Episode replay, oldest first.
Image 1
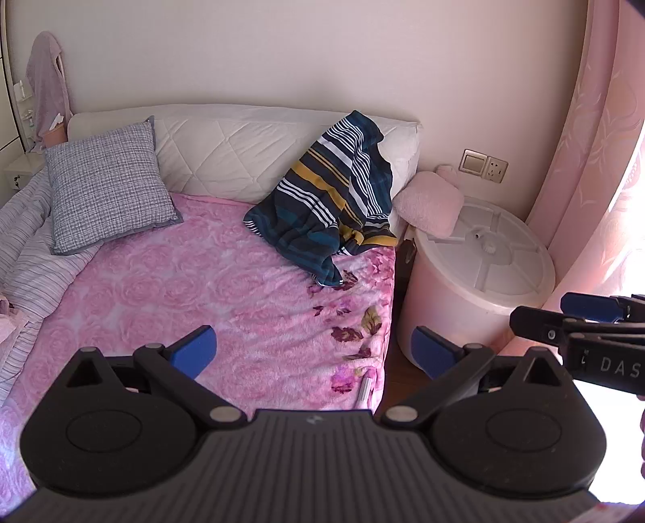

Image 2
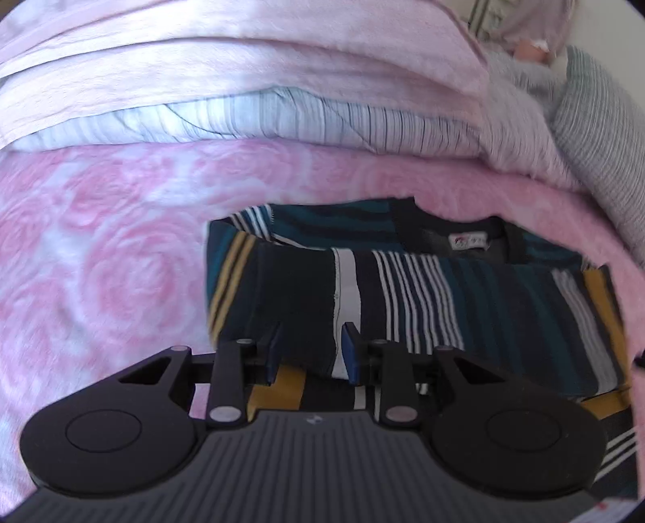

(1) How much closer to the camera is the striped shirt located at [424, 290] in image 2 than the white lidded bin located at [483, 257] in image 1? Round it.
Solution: 51 cm
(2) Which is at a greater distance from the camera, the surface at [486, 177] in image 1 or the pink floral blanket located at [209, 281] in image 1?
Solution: The surface at [486, 177] in image 1
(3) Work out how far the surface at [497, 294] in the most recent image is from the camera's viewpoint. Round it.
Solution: ~23 cm
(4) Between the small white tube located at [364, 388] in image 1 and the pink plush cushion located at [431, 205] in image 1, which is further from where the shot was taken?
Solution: The pink plush cushion
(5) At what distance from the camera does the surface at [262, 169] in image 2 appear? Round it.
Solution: ~32 cm
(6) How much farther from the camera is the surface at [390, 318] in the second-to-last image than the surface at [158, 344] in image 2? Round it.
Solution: 44 cm
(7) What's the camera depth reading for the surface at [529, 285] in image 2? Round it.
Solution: ~25 cm
